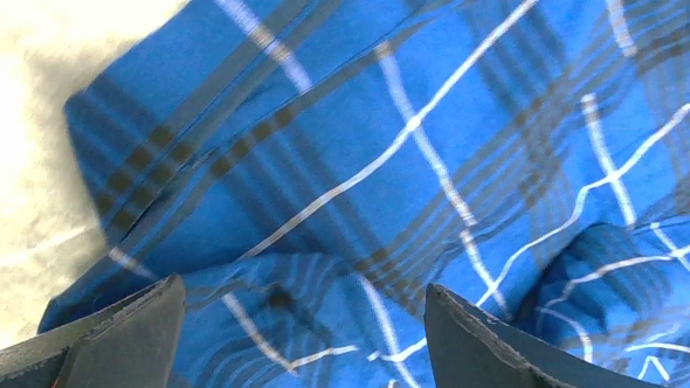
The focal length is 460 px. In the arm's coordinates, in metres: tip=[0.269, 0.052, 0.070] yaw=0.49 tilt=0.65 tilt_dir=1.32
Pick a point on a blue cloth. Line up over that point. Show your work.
Blue cloth: at (350, 131)
Going straight down, the gripper lands at: (255, 236)
Gap right in the image ≈ 0.041 m
Gap up in the image ≈ 0.041 m
Image right, in the arm's axes = (cos(yaw), sin(yaw)) = (cos(0.49), sin(0.49)) = (0.882, 0.471)
Image up, in the arm's axes = (-sin(yaw), cos(yaw)) = (-0.471, 0.882)
Move = gap right × image right + gap up × image up = 0.041 × (0.882, 0.471) + 0.041 × (-0.471, 0.882) = (0.017, 0.055) m
New position = tip + move = (0.269, 0.052) + (0.017, 0.055) = (0.286, 0.107) m
Length of the move = √(0.017² + 0.055²) = 0.058 m
Lined up to begin with (within 0.02 m)? 0.058 ≥ 0.02, so no
